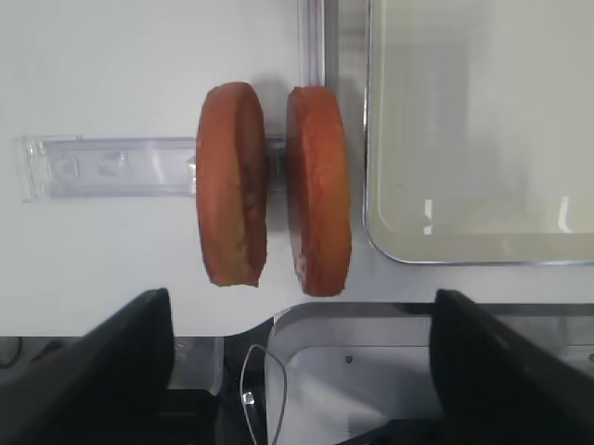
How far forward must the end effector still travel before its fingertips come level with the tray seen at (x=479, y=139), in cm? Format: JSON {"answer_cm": 15.0}
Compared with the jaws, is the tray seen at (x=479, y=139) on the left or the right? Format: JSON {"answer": "right"}
